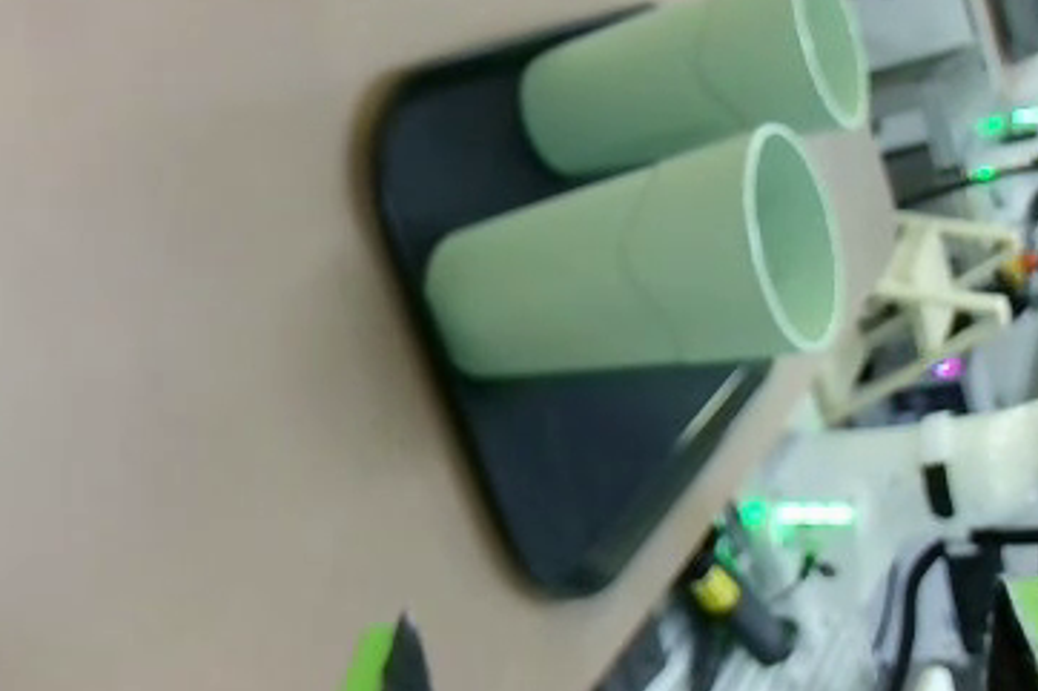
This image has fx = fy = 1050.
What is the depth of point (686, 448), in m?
0.605
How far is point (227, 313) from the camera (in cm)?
35.4
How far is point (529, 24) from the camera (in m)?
0.554
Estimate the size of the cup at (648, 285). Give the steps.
True size ≈ 17.0 cm
Edge pixels: (448, 353), (831, 224)
Apparent size = sqrt((831 - 448)^2 + (353 - 224)^2) = 404 px
